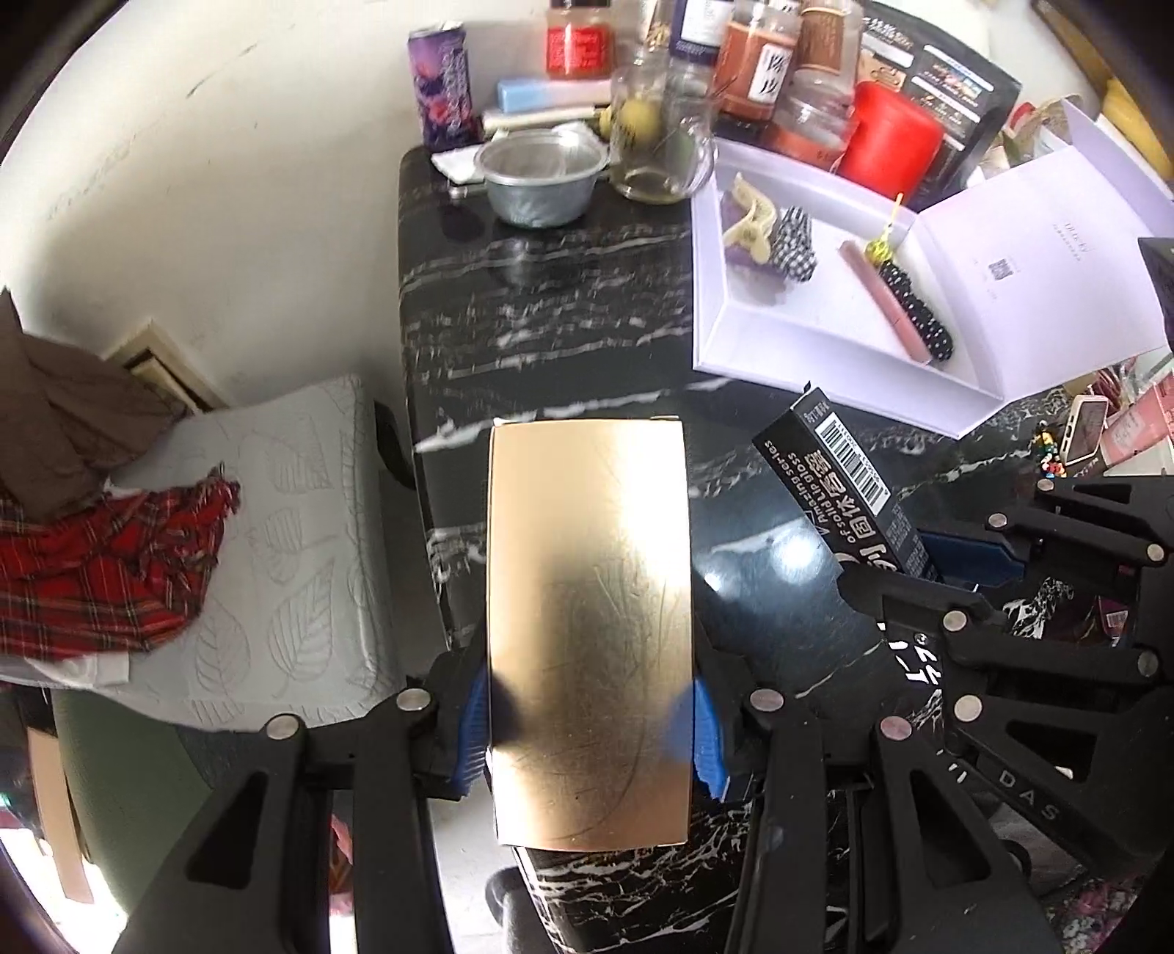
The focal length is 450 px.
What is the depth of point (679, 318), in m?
0.270
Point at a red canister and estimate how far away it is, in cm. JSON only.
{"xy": [894, 170], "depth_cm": 27.1}
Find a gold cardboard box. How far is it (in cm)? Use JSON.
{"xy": [588, 597], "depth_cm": 9.2}
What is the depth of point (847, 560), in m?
0.130
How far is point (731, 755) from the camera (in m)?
0.066
